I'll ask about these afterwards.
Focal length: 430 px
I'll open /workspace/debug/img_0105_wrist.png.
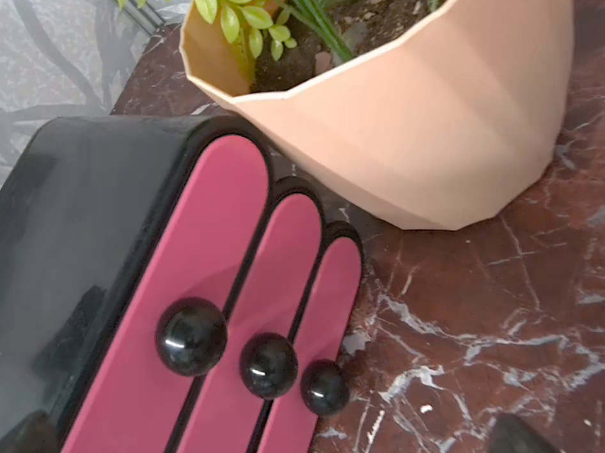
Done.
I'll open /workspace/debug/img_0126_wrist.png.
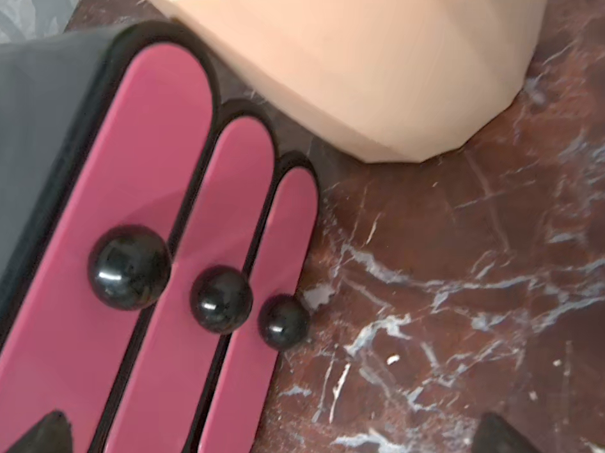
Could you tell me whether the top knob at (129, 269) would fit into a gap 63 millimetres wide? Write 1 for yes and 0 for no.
1
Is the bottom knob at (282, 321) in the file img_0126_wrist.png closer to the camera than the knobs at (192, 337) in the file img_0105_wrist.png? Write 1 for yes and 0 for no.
0
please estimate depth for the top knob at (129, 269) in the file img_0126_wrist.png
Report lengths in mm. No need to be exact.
156
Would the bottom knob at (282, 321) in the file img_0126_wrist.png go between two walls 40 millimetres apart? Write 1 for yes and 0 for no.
1
